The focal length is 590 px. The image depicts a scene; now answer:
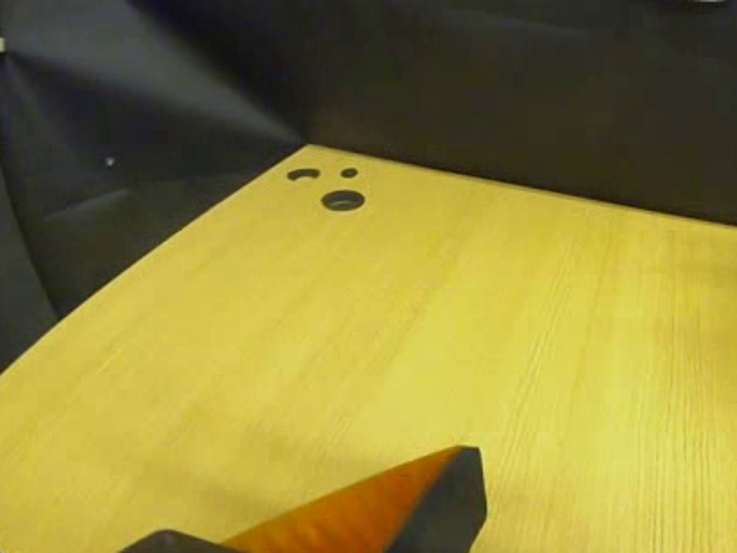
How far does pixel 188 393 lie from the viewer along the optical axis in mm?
478

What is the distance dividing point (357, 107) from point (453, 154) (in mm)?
148

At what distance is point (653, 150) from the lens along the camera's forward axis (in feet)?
1.956

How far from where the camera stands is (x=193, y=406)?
0.466m

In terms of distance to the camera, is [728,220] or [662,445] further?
[728,220]

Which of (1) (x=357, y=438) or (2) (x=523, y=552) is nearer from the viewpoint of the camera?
(2) (x=523, y=552)

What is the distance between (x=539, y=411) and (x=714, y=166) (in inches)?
15.87

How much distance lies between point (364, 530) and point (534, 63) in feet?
1.968

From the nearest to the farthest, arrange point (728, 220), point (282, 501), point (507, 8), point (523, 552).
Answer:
point (523, 552) → point (282, 501) → point (507, 8) → point (728, 220)

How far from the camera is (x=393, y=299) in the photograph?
1.900ft

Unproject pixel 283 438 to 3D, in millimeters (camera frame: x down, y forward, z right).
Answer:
(140, 437, -75)

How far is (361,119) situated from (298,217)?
0.174 metres

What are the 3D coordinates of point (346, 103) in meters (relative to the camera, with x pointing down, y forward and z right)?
(-0.253, 0.746, -0.040)

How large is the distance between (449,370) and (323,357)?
0.111 meters

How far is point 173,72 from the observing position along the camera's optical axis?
76.8 cm

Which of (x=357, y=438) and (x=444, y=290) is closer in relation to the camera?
(x=357, y=438)

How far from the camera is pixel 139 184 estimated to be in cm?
84.2

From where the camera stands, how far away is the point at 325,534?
0.386 feet

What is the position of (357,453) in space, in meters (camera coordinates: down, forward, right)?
(0.148, 0.422, -0.018)

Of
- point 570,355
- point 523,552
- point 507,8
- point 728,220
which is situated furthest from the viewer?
point 728,220

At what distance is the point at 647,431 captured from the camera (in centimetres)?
40.6

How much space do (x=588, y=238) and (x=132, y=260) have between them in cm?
66.0

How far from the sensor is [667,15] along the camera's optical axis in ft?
1.543
